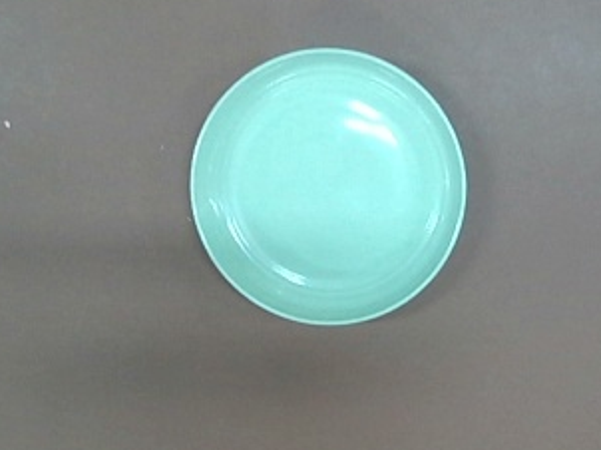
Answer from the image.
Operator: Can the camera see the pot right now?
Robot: nope
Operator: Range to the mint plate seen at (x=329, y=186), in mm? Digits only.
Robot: 572
